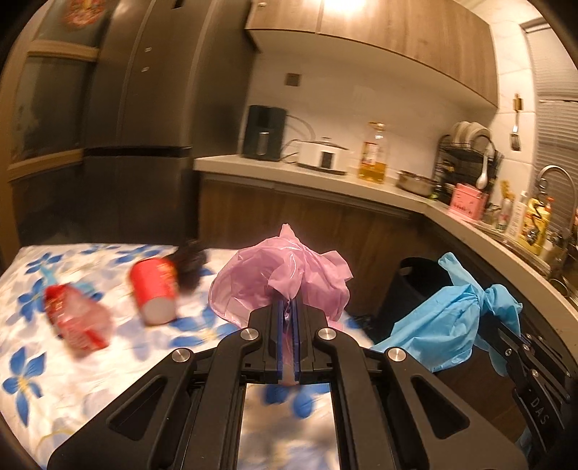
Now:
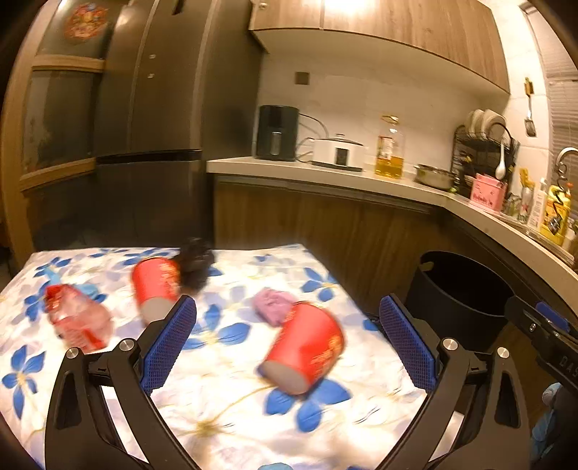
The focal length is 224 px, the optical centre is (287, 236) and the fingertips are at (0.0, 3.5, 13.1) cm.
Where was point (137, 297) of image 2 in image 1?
[135, 296]
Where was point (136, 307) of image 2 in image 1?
[133, 305]
